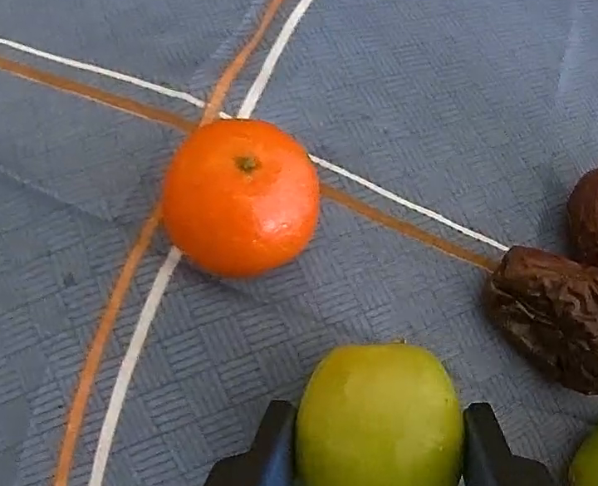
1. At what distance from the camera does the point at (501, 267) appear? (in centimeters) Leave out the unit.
13
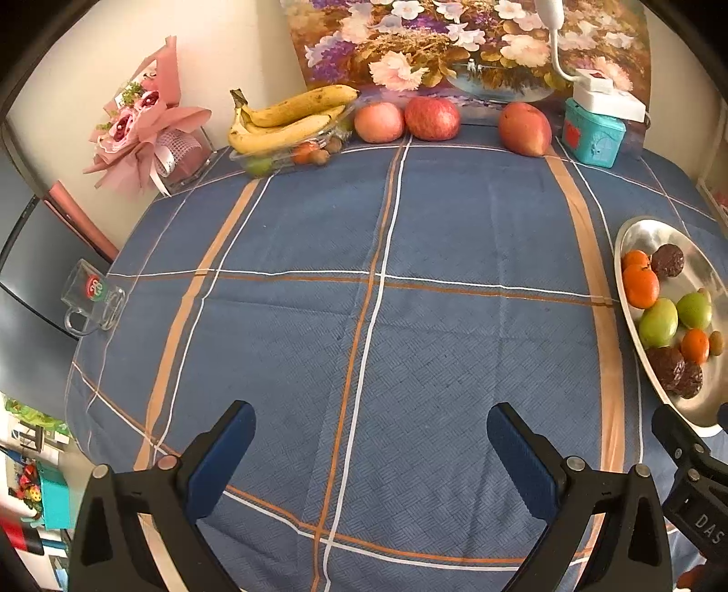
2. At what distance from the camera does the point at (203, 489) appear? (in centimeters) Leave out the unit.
6
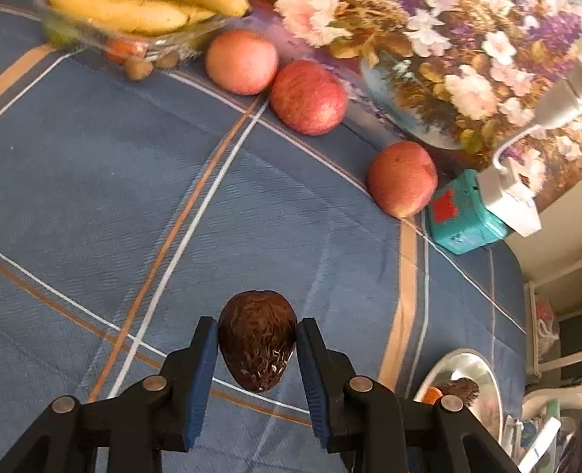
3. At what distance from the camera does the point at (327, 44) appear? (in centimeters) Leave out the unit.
29
